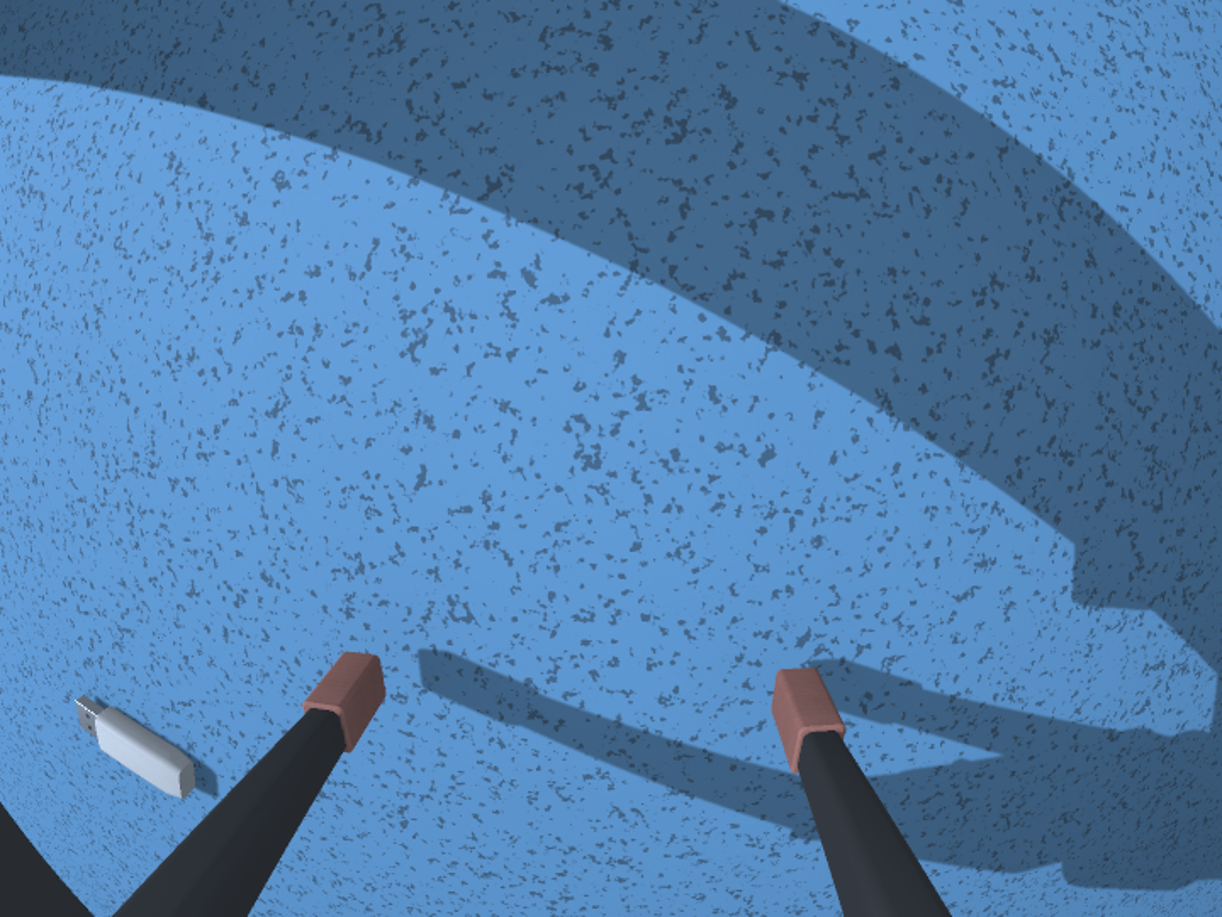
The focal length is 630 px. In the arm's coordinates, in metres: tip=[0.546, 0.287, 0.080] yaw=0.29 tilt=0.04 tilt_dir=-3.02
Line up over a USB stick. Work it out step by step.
USB stick: at (138, 748)
Where the gripper would land: (580, 663)
Offset right in the image: about -0.136 m
Offset up in the image: about -0.046 m
Image right, in the arm's axes = (cos(yaw), sin(yaw)) = (cos(0.29), sin(0.29)) = (0.958, 0.286)
Image up, in the arm's axes = (-sin(yaw), cos(yaw)) = (-0.286, 0.958)
Move = offset right * image right + offset up * image up = -0.136 * (0.958, 0.286) + (-0.046) * (-0.286, 0.958) = (-0.117, -0.083) m
Goal = tip + move = (0.546, 0.287) + (-0.117, -0.083) = (0.429, 0.204) m
Length of the move = sqrt((-0.117)^2 + (-0.083)^2) = 0.143 m
Lined up before moving (within 0.02 m)? 0.143 >= 0.02, so no
